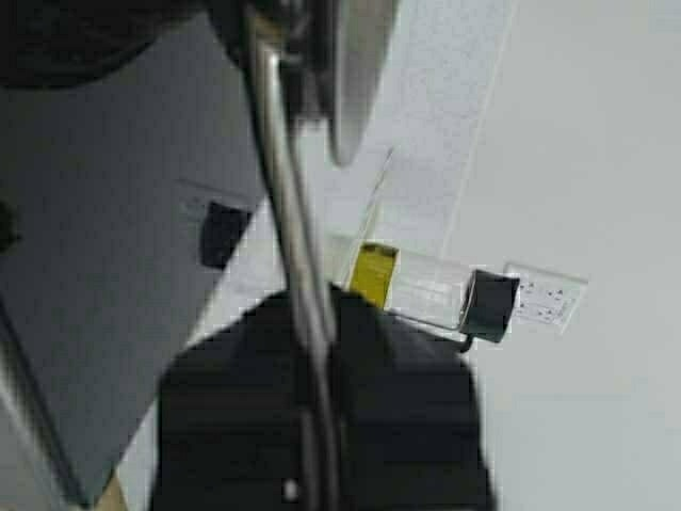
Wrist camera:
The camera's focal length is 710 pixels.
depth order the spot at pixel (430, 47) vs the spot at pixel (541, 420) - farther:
the spot at pixel (541, 420)
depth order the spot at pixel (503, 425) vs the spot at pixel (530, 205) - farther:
the spot at pixel (503, 425)
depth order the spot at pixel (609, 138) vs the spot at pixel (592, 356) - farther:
the spot at pixel (592, 356)
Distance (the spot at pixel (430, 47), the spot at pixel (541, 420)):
76.2 cm
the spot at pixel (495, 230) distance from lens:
96.8 cm
